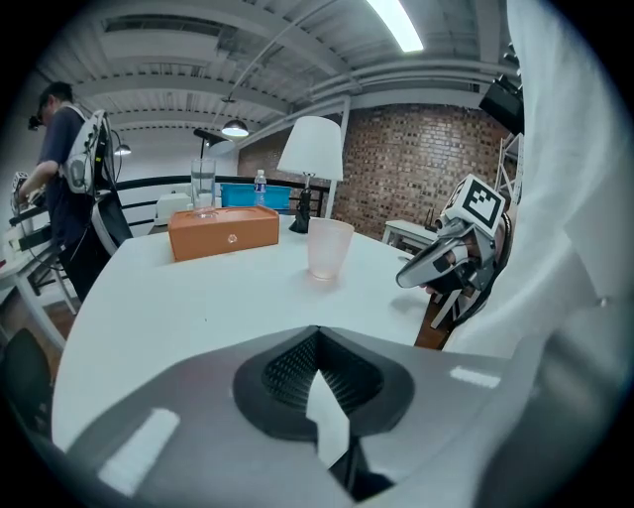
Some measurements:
Between the spot at pixel 411,167 and the spot at pixel 335,204, the one closer to the camera is the spot at pixel 411,167.
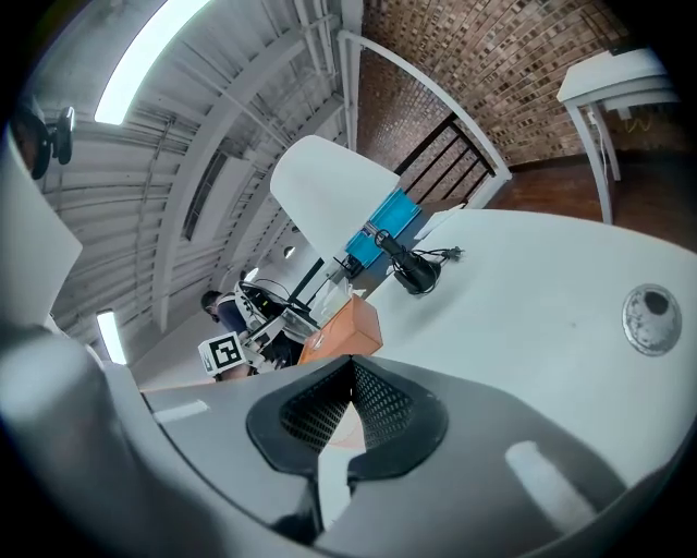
Between the spot at pixel 425,358 and the spot at pixel 410,339, the one closer to the camera is the spot at pixel 425,358.
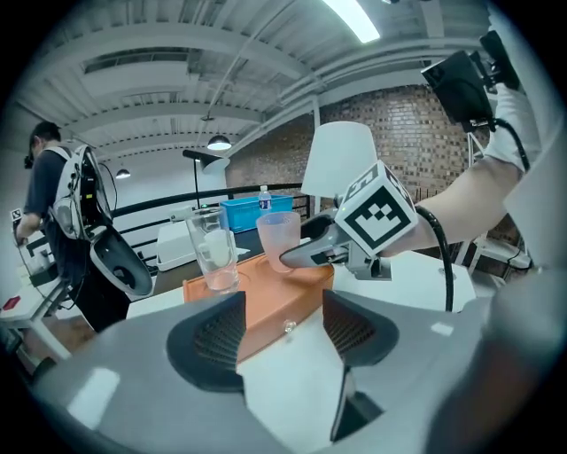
Between the spot at pixel 333,303 and the spot at pixel 323,194, the one closer to the camera is the spot at pixel 333,303.
